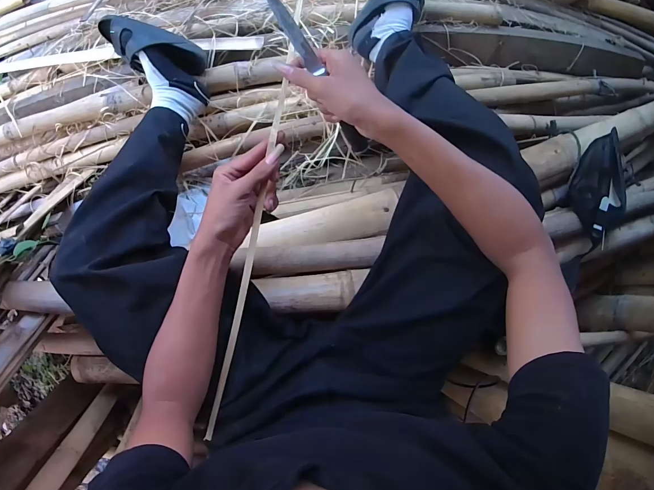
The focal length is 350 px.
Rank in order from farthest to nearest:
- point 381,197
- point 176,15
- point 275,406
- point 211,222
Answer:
1. point 176,15
2. point 381,197
3. point 275,406
4. point 211,222

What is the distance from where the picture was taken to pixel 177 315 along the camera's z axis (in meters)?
0.368

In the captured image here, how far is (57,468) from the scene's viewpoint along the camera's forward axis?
363 mm

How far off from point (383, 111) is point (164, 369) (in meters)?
0.375

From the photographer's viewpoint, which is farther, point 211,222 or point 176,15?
point 176,15

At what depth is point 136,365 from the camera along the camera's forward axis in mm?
399

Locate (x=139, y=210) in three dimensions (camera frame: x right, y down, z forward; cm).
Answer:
(-25.5, -4.4, 42.3)

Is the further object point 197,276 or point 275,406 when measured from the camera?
point 275,406

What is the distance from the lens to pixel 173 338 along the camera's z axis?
365mm

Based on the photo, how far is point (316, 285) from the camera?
0.495 meters

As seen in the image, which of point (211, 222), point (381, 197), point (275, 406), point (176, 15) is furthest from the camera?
point (176, 15)

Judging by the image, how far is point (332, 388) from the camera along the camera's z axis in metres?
0.429

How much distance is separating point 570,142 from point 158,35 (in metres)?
0.889

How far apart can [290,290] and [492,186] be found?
0.978 feet

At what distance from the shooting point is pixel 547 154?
1.877ft

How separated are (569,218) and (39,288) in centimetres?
95.5

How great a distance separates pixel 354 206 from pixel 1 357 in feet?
2.062

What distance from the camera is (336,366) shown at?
443 millimetres

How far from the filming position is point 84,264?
342 millimetres

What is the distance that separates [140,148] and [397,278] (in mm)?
434

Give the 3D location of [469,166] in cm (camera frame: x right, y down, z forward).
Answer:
(14.8, -7.4, 32.7)

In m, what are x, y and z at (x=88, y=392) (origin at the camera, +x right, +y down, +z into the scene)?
(-0.477, 0.339, 0.561)

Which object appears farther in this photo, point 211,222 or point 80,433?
point 80,433
